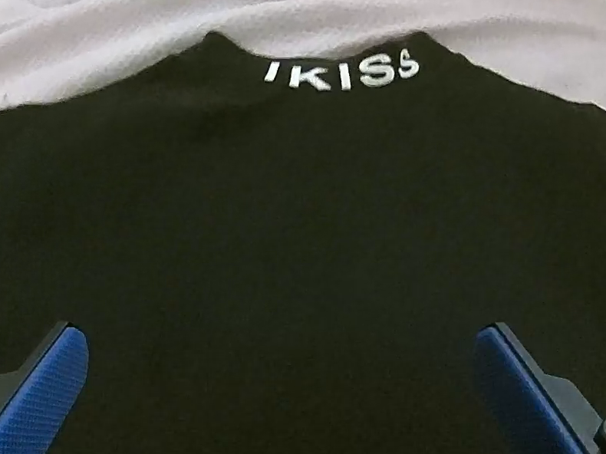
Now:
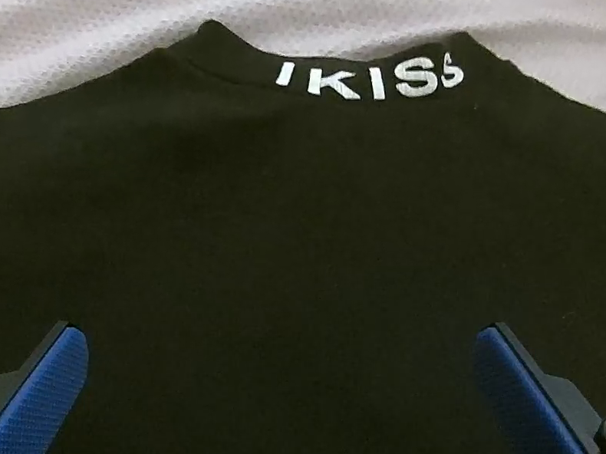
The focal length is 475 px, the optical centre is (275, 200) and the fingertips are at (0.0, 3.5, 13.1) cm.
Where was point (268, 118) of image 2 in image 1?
[260, 109]
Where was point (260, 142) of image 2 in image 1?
[252, 125]
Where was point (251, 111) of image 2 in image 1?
[247, 104]
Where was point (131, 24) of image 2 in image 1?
[149, 35]
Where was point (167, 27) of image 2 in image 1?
[178, 36]
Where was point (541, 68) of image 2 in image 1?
[494, 58]
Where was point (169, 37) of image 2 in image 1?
[180, 45]
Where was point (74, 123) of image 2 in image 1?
[103, 118]
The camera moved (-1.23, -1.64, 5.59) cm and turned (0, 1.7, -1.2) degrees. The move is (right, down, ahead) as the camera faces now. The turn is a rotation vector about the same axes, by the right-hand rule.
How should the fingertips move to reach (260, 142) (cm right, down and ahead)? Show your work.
In image 1: (252, 125)
Lens distortion: small
Corrected for the turn = (252, 125) rotated by (0, -1.7, 1.2) degrees = (239, 124)
Parallax in x = 239 − 260 = -21 px
Pixels from centre = 239 − 275 = -36 px
Depth = (focal length × move right − pixels from centre × move ahead) ÷ parallax = (475 × (-1.23) − (-36) × 5.59) ÷ (-21) = (-584.25 − (-201.24)) ÷ (-21) = -383.01 ÷ (-21) = 18.2 cm
Right of the camera = (x − centre x) × depth ÷ focal length = (260 − 275) × 18.2 ÷ 475 = -0.6 cm
Down from the camera = (y − centre y) × depth ÷ focal length = (142 − 200) × 18.2 ÷ 475 = -2.2 cm
Offset = (right, down, depth) − fingertips = (-0.6, -2.2, 18.2) − (0.0, 3.5, 13.1) = (-0.6, -5.7, 5.1) cm
If I closed now, would that point be between the fingertips? no
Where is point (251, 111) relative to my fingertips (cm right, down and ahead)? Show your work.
In image 1: (247, 104)
Lens distortion: too large to triangulate
Depth ≈ 18.9 cm
Right of the camera = (x − centre x) × depth ÷ focal length = (251 − 275) × 18.9 ÷ 475 = -1.0 cm
Down from the camera = (y − centre y) × depth ÷ focal length = (111 − 200) × 18.9 ÷ 475 = -3.5 cm
Offset = (right, down, depth) − fingertips = (-1.0, -3.5, 18.9) − (0.0, 3.5, 13.1) = (-1.0, -7.0, 5.8) cm
If I closed now, would that point be between the fingertips? no
